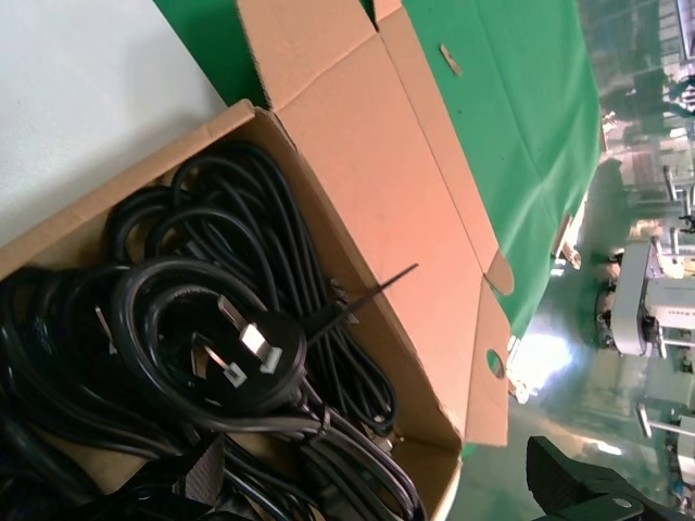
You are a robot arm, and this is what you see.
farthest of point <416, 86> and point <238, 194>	Point <416, 86>.
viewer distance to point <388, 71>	30.6 cm.
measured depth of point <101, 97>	18.1 cm.
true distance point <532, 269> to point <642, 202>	434.1 cm.
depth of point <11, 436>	13.1 cm.
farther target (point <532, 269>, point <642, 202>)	Point <642, 202>.
